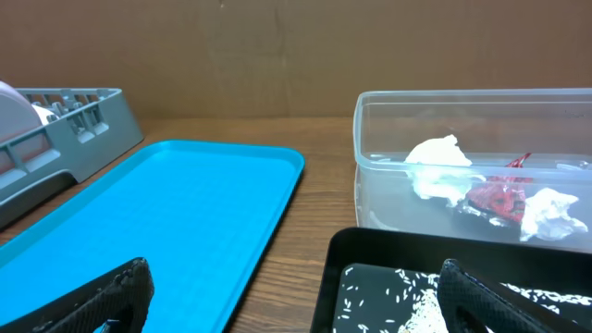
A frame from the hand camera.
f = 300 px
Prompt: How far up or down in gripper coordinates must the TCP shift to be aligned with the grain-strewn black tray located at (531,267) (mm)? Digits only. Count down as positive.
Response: 116

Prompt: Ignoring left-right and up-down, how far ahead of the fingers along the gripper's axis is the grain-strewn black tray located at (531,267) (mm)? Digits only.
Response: 127

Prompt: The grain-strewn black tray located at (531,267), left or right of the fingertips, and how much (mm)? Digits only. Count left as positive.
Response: -205

